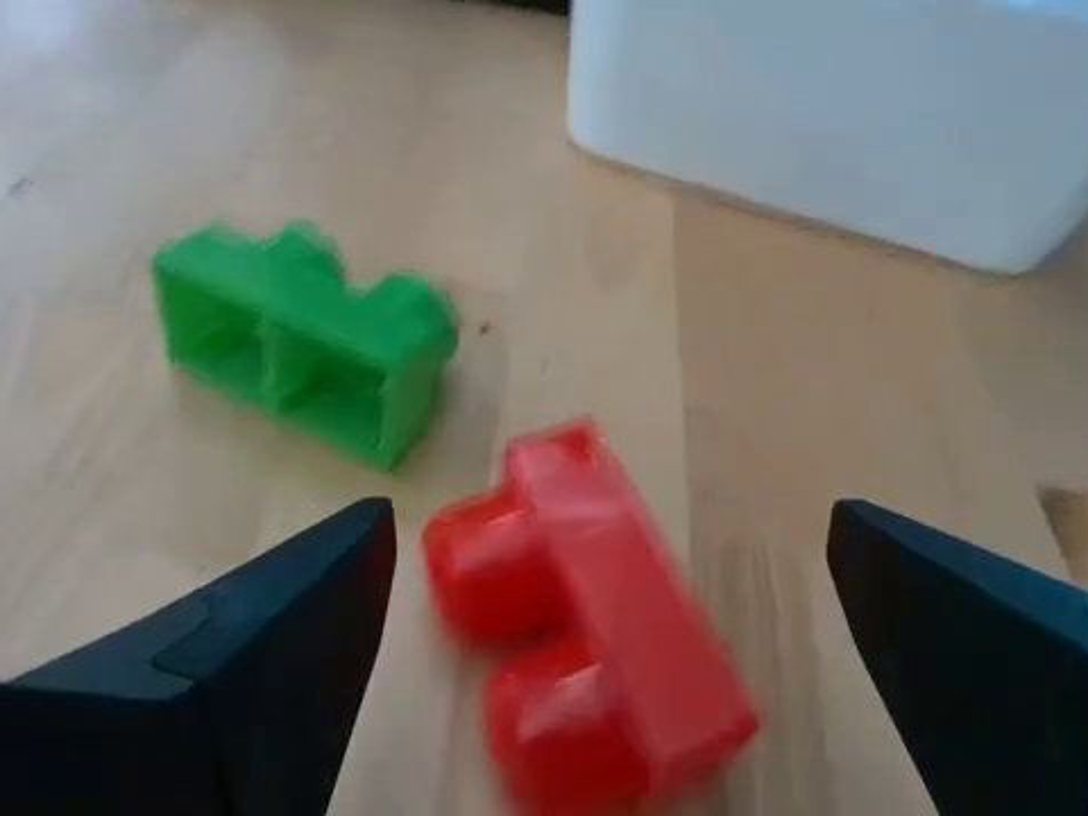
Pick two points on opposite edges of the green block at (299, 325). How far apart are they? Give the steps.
True size ≈ 4.1 cm
Endpoints: (257, 407), (337, 252)
Apparent size = √((337 − 257)² + (407 − 252)²) = 174 px
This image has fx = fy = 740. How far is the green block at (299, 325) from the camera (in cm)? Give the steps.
Distance = focal length × true size / apparent size = 740 × 4.1 / 174 = 17.4 cm
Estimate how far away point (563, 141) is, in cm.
27.3
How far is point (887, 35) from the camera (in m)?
0.21
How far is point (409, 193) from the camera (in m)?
0.24
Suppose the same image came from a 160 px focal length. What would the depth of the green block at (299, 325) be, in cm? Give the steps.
Distance = focal length × true size / apparent size = 160 × 4.1 / 174 = 3.8 cm
